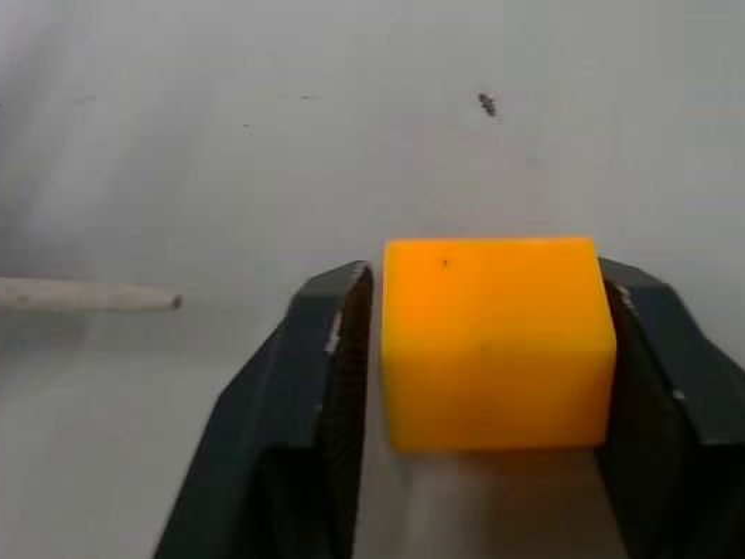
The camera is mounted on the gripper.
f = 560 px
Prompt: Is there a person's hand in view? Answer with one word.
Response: No

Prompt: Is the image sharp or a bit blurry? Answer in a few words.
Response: A bit blurry

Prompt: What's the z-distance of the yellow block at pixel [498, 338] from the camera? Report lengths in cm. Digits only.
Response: 7.2

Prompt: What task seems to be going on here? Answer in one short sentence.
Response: The gripper seems to be picking up or placing an orange-yellow block.

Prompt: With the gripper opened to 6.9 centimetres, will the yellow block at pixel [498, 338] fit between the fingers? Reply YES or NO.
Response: YES

